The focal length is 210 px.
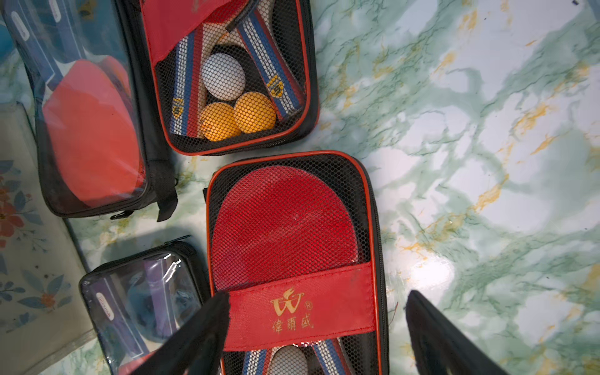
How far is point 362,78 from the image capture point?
0.660 ft

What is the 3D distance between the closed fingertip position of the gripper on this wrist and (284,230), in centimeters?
9.0

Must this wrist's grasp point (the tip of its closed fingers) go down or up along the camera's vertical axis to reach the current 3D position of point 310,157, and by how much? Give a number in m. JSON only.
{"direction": "up", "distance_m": 0.072}

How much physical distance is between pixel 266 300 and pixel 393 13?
0.879ft

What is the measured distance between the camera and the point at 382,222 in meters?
0.203

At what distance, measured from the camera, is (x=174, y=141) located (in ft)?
0.705

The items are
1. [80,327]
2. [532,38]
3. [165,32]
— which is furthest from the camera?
[80,327]

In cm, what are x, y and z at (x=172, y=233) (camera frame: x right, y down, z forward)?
(-17.0, 5.7, 25.9)

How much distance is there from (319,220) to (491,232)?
15.2cm

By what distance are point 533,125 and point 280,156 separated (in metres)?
0.214

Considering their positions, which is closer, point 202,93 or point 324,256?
point 324,256

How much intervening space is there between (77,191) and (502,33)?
46.8 centimetres

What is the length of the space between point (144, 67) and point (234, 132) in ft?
0.461

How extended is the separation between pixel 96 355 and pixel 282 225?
1.199ft

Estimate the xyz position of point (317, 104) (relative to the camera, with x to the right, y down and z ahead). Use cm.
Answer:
(0.8, -7.1, 19.9)

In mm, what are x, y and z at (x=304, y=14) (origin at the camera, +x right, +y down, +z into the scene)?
(-4, -132, 174)

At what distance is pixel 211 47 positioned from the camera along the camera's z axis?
0.645 feet

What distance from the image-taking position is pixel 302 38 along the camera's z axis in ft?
0.570

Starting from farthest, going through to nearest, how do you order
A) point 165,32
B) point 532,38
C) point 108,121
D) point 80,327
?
point 80,327
point 108,121
point 165,32
point 532,38

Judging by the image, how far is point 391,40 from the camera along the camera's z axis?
19.4 cm

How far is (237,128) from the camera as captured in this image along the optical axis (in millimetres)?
199

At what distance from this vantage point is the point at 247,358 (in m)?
0.197

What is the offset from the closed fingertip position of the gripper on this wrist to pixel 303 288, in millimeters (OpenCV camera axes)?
(-5, 32, 83)

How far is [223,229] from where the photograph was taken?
0.650 feet

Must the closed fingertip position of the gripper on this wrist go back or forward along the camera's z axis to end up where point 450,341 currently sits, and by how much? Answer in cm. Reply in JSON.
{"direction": "back", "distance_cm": 3.0}

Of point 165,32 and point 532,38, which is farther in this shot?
point 165,32
